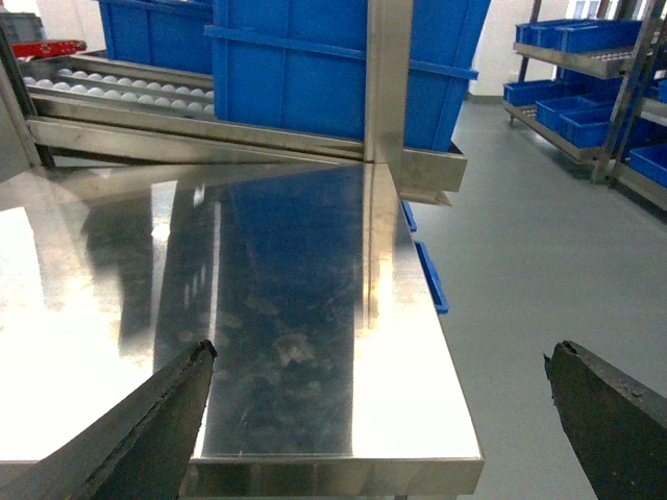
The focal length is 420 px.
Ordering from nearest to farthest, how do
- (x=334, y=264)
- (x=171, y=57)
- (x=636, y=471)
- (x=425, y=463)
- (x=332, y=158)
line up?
(x=636, y=471), (x=425, y=463), (x=334, y=264), (x=332, y=158), (x=171, y=57)

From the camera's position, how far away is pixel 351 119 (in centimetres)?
78.1

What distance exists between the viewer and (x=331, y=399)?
285mm

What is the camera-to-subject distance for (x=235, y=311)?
1.211 ft

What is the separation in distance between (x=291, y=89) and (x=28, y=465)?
67.8 centimetres

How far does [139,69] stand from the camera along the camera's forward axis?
3.651 ft

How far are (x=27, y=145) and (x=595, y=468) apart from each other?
88.9 centimetres

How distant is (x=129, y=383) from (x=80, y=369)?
0.04 metres

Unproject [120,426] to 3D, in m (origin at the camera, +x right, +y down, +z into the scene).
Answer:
(-0.038, 0.029, 0.073)

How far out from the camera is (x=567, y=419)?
90 mm

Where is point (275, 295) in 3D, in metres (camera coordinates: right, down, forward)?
(-0.061, 0.034, 0.393)

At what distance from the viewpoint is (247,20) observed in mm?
705

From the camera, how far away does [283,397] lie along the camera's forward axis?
28.7 cm

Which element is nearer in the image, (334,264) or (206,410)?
(206,410)

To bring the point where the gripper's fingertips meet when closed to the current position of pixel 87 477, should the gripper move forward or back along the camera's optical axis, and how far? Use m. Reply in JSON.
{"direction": "back", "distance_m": 0.038}

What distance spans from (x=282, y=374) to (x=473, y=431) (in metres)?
0.14

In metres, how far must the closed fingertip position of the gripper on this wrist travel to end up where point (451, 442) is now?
0.19

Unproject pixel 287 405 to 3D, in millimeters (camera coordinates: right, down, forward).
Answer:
(-36, 98, 280)

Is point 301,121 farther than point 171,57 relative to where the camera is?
No

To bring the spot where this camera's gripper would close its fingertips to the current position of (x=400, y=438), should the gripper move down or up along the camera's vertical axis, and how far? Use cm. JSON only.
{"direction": "down", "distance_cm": 8.9}

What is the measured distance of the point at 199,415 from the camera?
0.311ft

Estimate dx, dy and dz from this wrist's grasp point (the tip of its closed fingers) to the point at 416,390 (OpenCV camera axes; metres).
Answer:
(0.044, 0.069, 0.191)

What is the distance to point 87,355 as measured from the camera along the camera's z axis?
31.9 cm

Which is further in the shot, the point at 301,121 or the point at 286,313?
the point at 301,121

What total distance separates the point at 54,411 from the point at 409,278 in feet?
1.01

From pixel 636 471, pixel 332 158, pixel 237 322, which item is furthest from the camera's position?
pixel 332 158

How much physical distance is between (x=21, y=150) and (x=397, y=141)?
0.64m
